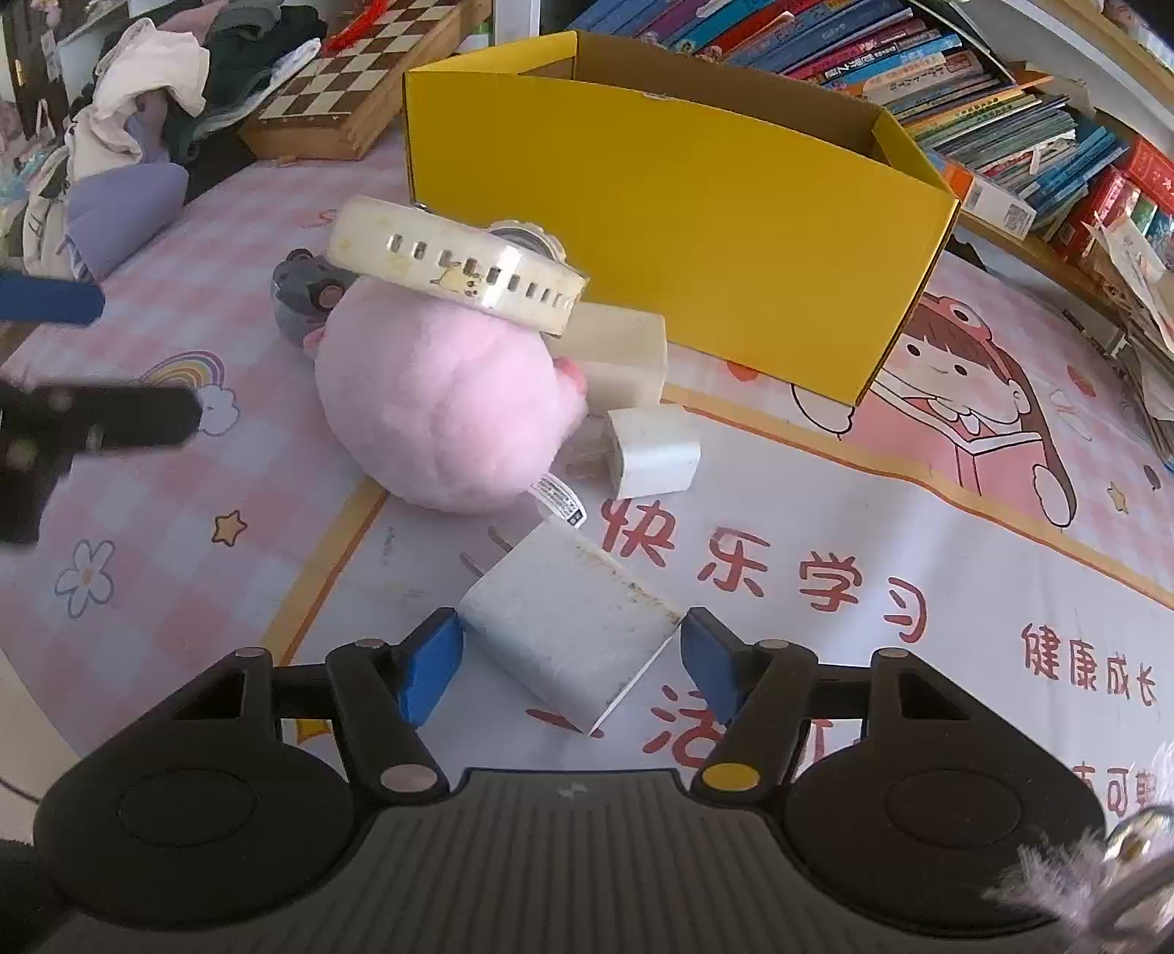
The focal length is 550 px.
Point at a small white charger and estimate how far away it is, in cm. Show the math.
Pixel: (654, 455)
Opposite edges: (650, 407), (659, 494)
Apparent span = sqrt((659 - 650)^2 + (494 - 407)^2) = 87 px
True span ≈ 3.1 cm
Distance = focal length * true span / apparent span = 550 * 3.1 / 87 = 19.6 cm
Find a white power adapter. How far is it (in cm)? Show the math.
Pixel: (571, 623)
Opposite edges: (498, 562), (637, 679)
Apparent span = sqrt((637 - 498)^2 + (679 - 562)^2) = 182 px
True span ≈ 4.6 cm
Distance = focal length * true span / apparent span = 550 * 4.6 / 182 = 13.9 cm
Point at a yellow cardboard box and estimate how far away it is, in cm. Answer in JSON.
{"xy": [659, 219], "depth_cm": 20.7}
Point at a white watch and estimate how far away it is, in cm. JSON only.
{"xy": [454, 263], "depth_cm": 13.1}
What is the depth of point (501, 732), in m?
0.149
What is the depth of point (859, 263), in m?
0.185
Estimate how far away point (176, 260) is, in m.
0.300
